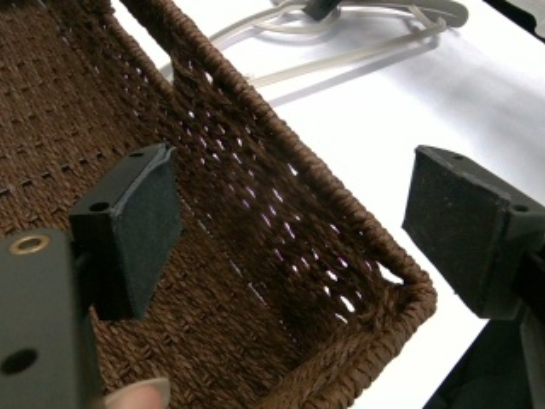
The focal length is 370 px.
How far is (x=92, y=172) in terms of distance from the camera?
239mm

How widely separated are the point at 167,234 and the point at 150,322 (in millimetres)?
117

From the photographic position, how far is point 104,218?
0.074 m

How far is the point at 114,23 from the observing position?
0.229 meters

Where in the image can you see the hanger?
(355,51)

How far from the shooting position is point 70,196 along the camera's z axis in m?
0.227

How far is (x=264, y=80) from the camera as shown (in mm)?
332

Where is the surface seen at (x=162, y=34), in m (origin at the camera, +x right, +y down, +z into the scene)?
(-0.052, -0.081, 0.176)

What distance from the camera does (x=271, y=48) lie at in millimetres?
360

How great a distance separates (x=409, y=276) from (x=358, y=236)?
2.2cm

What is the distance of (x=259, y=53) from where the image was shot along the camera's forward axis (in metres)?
0.351

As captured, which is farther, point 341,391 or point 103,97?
point 103,97

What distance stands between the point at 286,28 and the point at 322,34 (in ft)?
0.131

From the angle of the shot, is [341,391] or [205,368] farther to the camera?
[205,368]

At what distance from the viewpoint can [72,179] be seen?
23.3cm

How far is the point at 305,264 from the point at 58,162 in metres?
0.178

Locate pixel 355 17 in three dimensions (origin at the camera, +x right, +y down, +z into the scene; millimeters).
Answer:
(96, -216, 426)

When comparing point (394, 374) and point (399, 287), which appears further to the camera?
point (394, 374)
